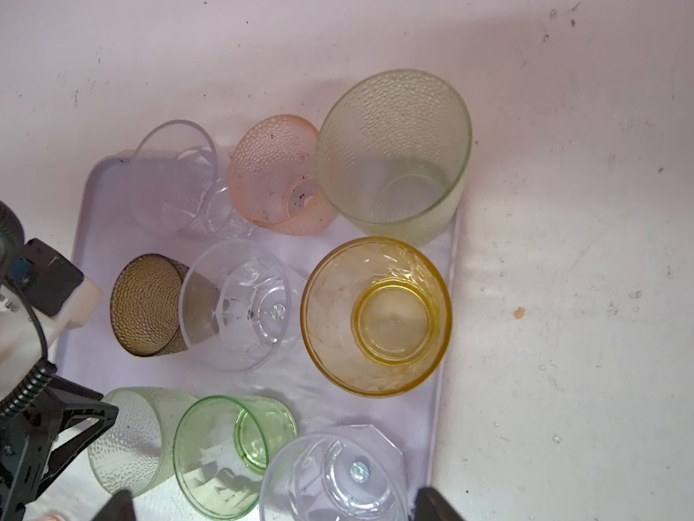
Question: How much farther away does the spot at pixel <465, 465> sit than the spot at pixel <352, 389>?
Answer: 6.8 centimeters

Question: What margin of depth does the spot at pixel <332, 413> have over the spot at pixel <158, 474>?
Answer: 5.5 centimeters

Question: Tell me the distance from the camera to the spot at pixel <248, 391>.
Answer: 33.7 centimeters

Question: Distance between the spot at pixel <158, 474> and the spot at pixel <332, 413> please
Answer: 13.5 centimeters

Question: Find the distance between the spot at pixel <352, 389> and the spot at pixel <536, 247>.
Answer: 16.5 centimeters

